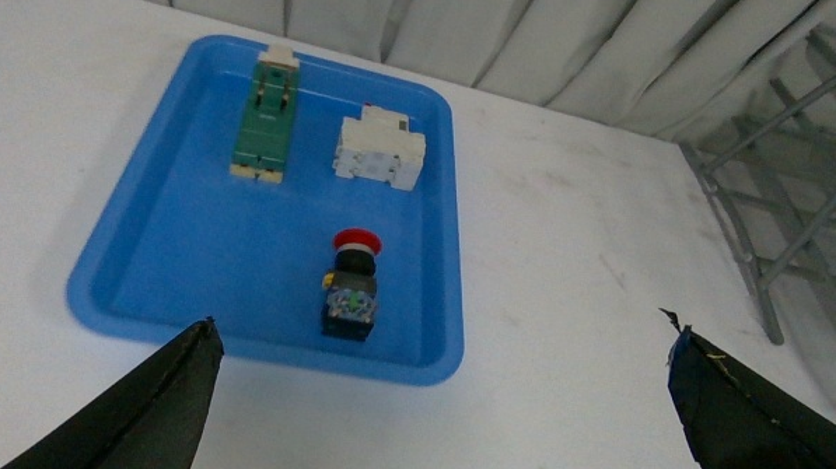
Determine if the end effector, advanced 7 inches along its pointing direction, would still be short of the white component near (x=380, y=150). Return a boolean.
True
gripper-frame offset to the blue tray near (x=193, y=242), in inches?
The hand-frame displacement from the fingertips to the blue tray near (x=193, y=242) is 6.1 inches to the left, 6.5 inches down and 10.9 inches forward.
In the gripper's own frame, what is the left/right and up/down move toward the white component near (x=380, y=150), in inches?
Move the gripper 0.6 inches to the left and 5.2 inches down.
